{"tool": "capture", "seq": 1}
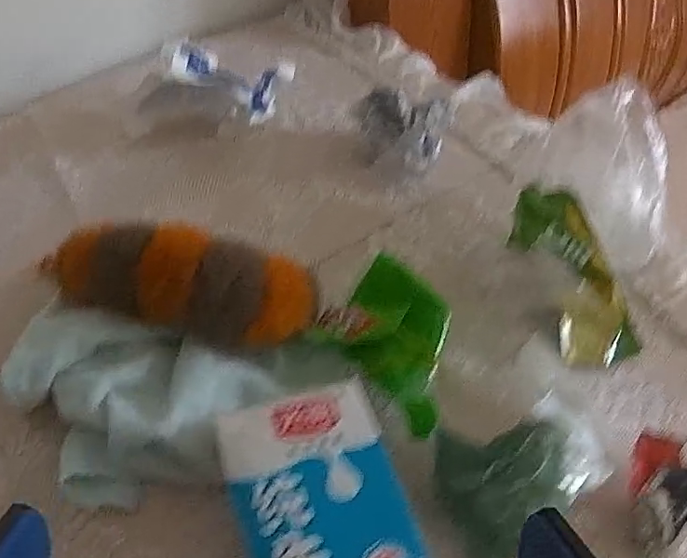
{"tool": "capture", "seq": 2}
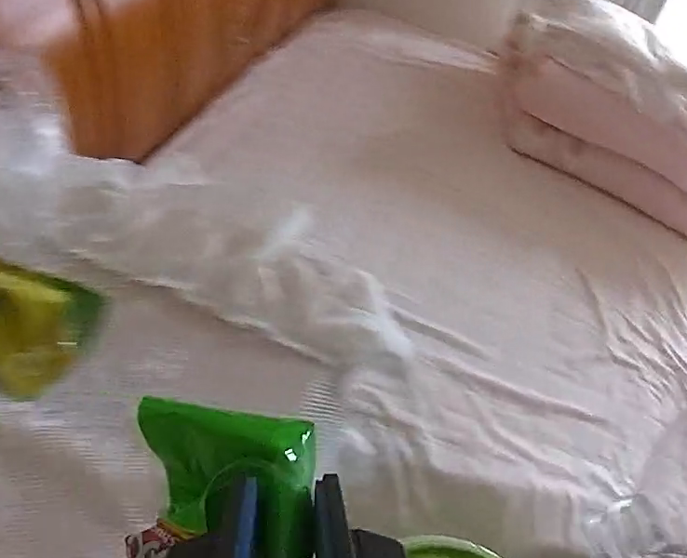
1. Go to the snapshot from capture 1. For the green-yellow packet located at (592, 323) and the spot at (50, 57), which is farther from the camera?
spot at (50, 57)
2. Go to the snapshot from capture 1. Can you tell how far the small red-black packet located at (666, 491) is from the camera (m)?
0.237
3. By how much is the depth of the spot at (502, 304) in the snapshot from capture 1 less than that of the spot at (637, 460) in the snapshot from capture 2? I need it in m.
0.376
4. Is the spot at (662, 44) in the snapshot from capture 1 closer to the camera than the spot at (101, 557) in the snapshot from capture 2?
No
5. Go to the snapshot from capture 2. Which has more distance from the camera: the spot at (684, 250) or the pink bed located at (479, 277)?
spot at (684, 250)
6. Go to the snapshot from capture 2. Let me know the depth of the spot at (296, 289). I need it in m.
0.321
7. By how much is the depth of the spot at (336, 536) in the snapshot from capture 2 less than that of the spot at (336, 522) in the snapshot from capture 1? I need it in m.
0.111
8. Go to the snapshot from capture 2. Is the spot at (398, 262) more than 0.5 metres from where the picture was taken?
Yes
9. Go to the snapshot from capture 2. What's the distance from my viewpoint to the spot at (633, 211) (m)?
1.205
